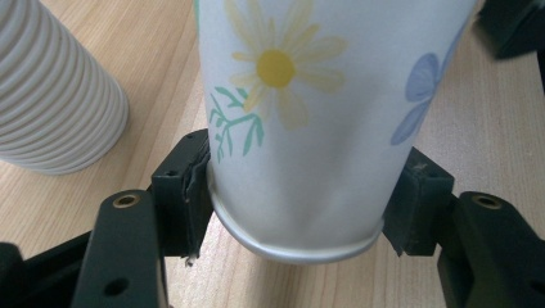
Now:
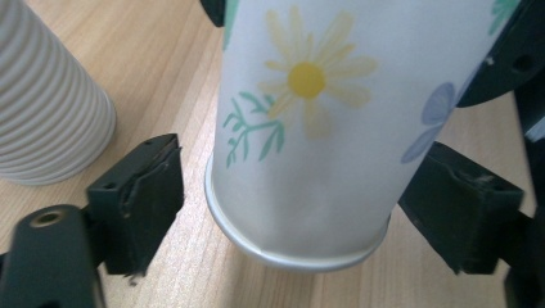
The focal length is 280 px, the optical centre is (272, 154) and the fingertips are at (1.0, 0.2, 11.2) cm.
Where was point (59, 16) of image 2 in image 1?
[68, 7]
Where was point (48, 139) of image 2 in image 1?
[66, 128]
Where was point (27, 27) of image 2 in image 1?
[37, 18]
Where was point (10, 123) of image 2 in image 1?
[30, 114]
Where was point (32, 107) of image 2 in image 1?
[49, 97]
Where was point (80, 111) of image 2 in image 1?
[93, 100]
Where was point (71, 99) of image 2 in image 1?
[84, 89]
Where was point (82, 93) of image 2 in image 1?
[95, 82]
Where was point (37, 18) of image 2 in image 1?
[46, 9]
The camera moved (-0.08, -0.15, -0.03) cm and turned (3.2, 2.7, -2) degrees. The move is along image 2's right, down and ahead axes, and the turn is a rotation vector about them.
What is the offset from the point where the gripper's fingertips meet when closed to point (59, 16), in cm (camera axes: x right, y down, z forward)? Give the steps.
Match in image 1: (68, 7)
Lens distortion: small
Corrected for the turn = (68, 7) rotated by (-3.2, -2.7, 2) degrees = (58, 14)
Shift in y = 14 - 16 = -2 px, too small to triangulate
Depth by eye ≈ 21.9 cm
Right of the camera ≈ -16.8 cm
Down from the camera ≈ -11.0 cm
From the fingertips = (right, down, depth) - fingertips = (-16.8, -11.0, 21.9) - (1.0, 0.2, 11.2) = (-17.8, -11.2, 10.7) cm
Between the fingers? no
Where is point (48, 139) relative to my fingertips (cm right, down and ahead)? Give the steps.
Match in image 1: (66, 128)
Lens distortion: small
Corrected for the turn = (66, 128) rotated by (-3.2, -2.7, 2) degrees = (47, 135)
Shift in y = 135 - 139 = -4 px, too small to triangulate
Depth by eye ≈ 13.3 cm
Right of the camera ≈ -10.8 cm
Down from the camera ≈ -0.7 cm
From the fingertips = (right, down, depth) - fingertips = (-10.8, -0.7, 13.3) - (1.0, 0.2, 11.2) = (-11.8, -0.9, 2.1) cm
Between the fingers? no
